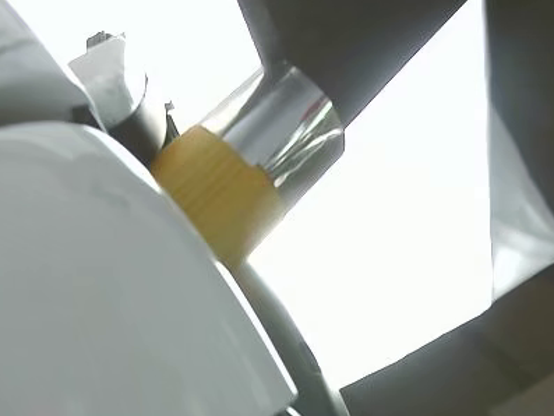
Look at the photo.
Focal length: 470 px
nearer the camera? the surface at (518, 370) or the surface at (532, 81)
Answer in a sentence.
Measured from the camera, the closer of the surface at (518, 370) and the surface at (532, 81) is the surface at (532, 81).
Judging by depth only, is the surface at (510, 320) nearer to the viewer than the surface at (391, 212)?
No
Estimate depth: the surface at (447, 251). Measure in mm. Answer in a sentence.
In this image, the depth of the surface at (447, 251) is roughly 624 mm.
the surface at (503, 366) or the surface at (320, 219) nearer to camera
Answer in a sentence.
Between the surface at (503, 366) and the surface at (320, 219), the one more in the foreground is the surface at (320, 219).
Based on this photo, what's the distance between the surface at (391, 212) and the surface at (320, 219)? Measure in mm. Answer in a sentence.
The distance from the surface at (391, 212) to the surface at (320, 219) is 90 mm.
